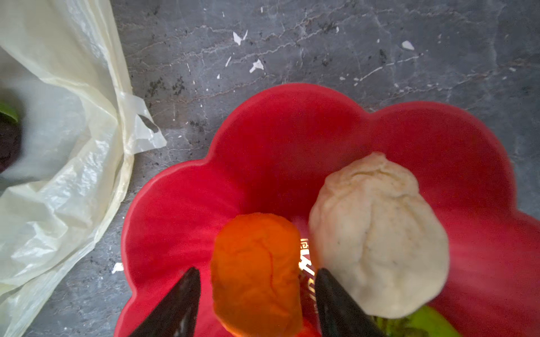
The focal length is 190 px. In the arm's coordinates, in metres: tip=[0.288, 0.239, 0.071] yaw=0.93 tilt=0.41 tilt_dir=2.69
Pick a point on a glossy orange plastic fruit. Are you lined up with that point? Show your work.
Glossy orange plastic fruit: pixel (256, 263)
Where the gripper would land: (256, 276)
Gap right in the image ≈ 0.000 m
Gap up in the image ≈ 0.007 m
Image right, in the arm's axes = (cos(yaw), sin(yaw)) = (cos(0.93), sin(0.93)) = (0.598, 0.802)
Image up, in the arm's axes = (-sin(yaw), cos(yaw)) = (-0.802, 0.598)
Move = gap right × image right + gap up × image up = 0.000 × (0.598, 0.802) + 0.007 × (-0.802, 0.598) = (-0.006, 0.004) m
Target = tip + move = (0.288, 0.239) + (-0.006, 0.004) = (0.282, 0.243) m
Length of the move = √((-0.006)² + 0.004²) = 0.007 m
Lined up (within 0.02 m)? 0.007 < 0.02, so yes
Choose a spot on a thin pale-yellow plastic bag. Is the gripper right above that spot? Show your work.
Thin pale-yellow plastic bag: pixel (58, 146)
Where the gripper would land: (256, 276)
Gap right in the image ≈ -0.173 m
Gap up in the image ≈ 0.064 m
Image right, in the arm's axes = (cos(yaw), sin(yaw)) = (cos(0.93), sin(0.93)) = (0.598, 0.802)
Image up, in the arm's axes = (-sin(yaw), cos(yaw)) = (-0.802, 0.598)
Move = gap right × image right + gap up × image up = -0.173 × (0.598, 0.802) + 0.064 × (-0.802, 0.598) = (-0.155, -0.100) m
Target = tip + move = (0.288, 0.239) + (-0.155, -0.100) = (0.133, 0.139) m
Length of the move = √((-0.155)² + (-0.100)²) = 0.184 m
Lined up (within 0.02 m)? 0.184 ≥ 0.02, so no
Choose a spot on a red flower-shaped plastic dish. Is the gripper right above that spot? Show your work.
Red flower-shaped plastic dish: pixel (180, 210)
Where the gripper would land: (256, 276)
Gap right in the image ≈ -0.050 m
Gap up in the image ≈ 0.024 m
Image right, in the arm's axes = (cos(yaw), sin(yaw)) = (cos(0.93), sin(0.93)) = (0.598, 0.802)
Image up, in the arm's axes = (-sin(yaw), cos(yaw)) = (-0.802, 0.598)
Move = gap right × image right + gap up × image up = -0.050 × (0.598, 0.802) + 0.024 × (-0.802, 0.598) = (-0.049, -0.026) m
Target = tip + move = (0.288, 0.239) + (-0.049, -0.026) = (0.239, 0.213) m
Length of the move = √((-0.049)² + (-0.026)²) = 0.055 m
Lined up (within 0.02 m)? 0.055 ≥ 0.02, so no
